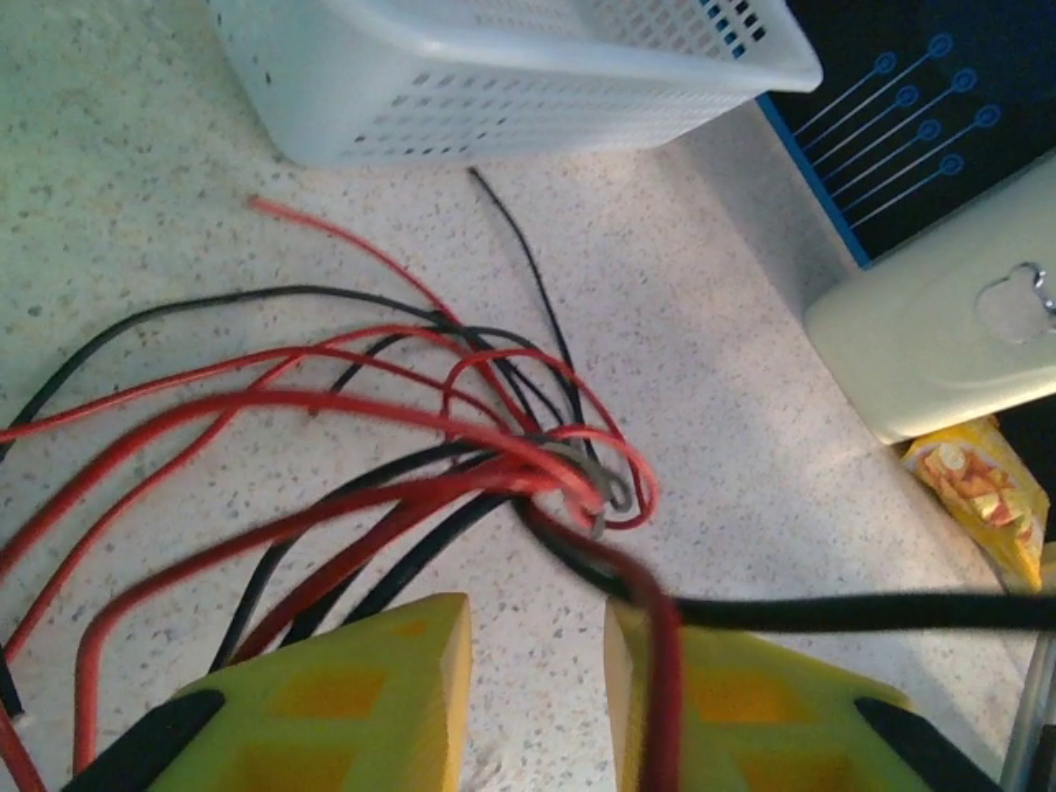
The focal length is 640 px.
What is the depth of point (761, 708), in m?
0.064
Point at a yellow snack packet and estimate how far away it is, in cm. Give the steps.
Position in the image: (982, 495)
Opposite edges: (939, 432), (1042, 552)
Size in pixels = sqrt((1042 - 939)**2 + (552 - 432)**2) = 158 px
Real size ~ 11.0 cm
Depth = focal length * real size / size in pixels = 640 * 11.0 / 158 = 44.6 cm
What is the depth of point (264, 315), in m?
0.228
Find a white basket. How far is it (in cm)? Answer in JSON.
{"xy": [495, 83], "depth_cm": 22.8}
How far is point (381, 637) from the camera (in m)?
0.076
